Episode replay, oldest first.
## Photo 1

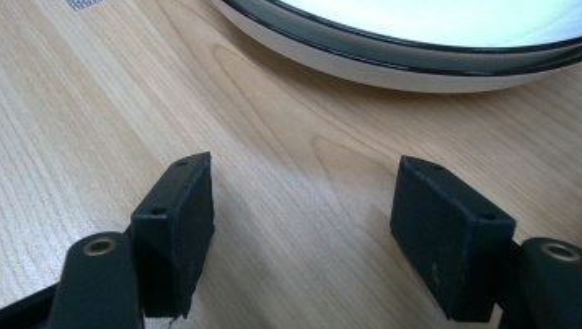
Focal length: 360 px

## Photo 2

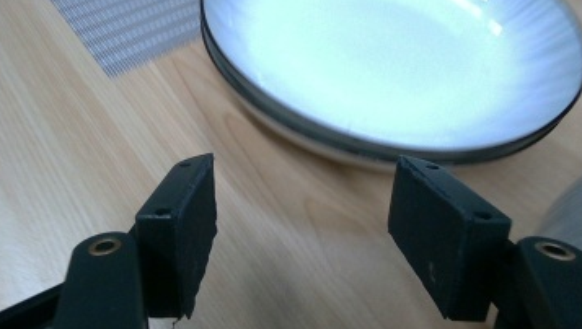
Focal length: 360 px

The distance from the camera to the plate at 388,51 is 199 mm.
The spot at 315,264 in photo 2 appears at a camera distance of 139 mm.
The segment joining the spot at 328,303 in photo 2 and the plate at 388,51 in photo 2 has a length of 139 mm.
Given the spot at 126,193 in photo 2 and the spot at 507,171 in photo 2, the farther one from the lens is the spot at 507,171 in photo 2.
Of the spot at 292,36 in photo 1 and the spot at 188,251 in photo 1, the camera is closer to the spot at 188,251 in photo 1.
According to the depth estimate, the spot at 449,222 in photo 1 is 73 mm from the camera.
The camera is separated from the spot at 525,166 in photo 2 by 177 mm.
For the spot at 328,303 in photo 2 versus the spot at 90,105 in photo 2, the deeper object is the spot at 90,105 in photo 2.
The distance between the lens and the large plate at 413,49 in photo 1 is 93 mm.
